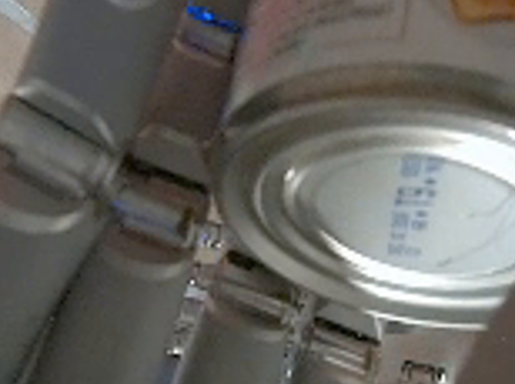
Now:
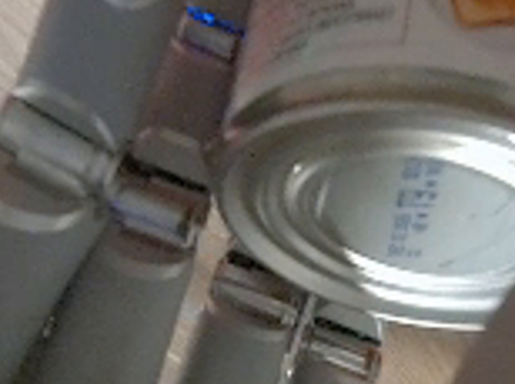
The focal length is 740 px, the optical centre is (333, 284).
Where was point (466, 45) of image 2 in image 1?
moved
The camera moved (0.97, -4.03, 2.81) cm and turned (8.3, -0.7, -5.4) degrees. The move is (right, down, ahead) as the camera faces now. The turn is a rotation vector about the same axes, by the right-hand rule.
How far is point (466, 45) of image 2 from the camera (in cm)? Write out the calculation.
In image 1: it moved, so can't triangulate
Estimated depth ≈ 8.7 cm
